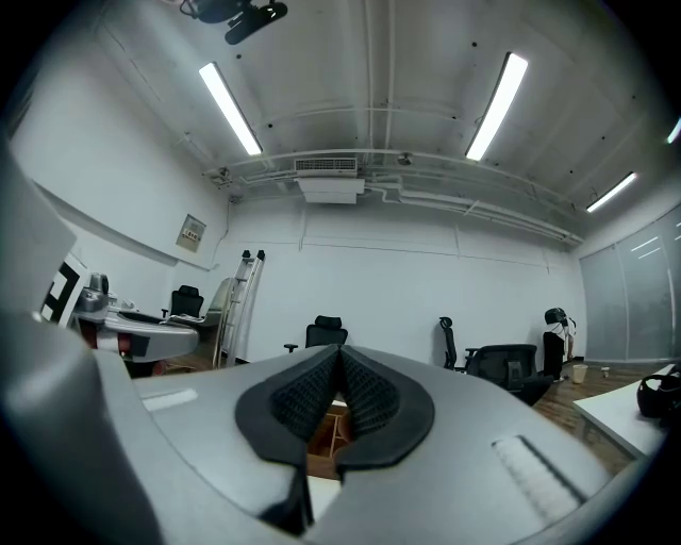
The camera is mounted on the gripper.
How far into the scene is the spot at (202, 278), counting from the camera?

835.5 cm.

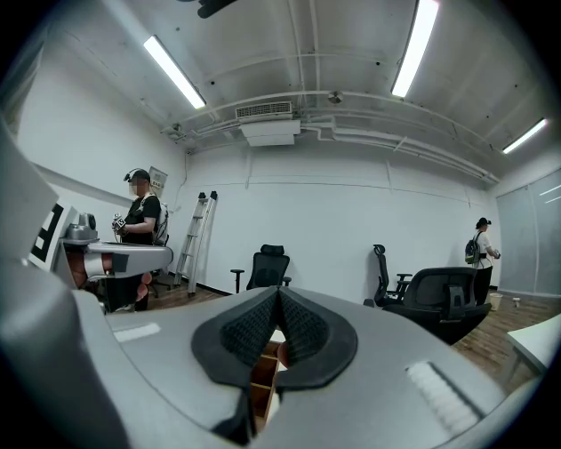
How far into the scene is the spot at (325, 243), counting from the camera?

650.0 cm.

